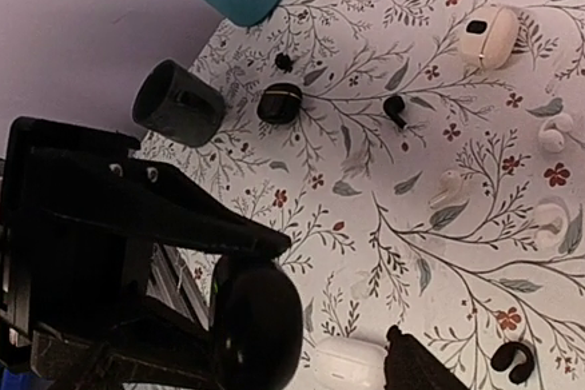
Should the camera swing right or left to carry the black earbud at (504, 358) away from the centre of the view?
Left.
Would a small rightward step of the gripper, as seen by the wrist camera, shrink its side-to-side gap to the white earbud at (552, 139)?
Yes.
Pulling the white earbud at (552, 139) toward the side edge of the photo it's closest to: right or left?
Right.
